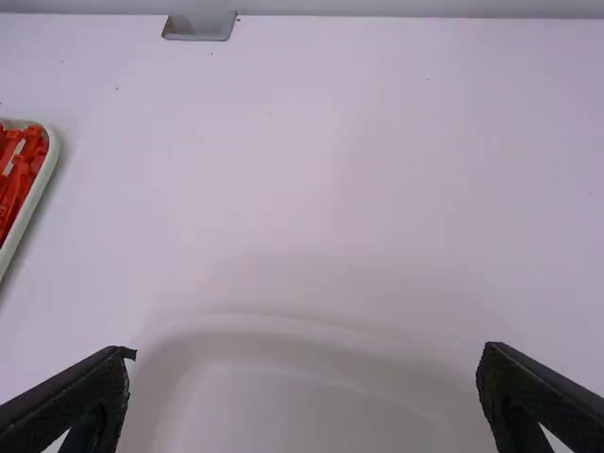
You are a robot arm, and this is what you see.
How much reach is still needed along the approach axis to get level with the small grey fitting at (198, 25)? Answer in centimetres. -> About 31.8 centimetres, forward only.
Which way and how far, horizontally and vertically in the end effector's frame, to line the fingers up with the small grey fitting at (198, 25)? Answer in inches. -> You'd move 3.9 inches to the left and 3.7 inches up.
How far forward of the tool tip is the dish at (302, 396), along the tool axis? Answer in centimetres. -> Close to 7.0 centimetres.
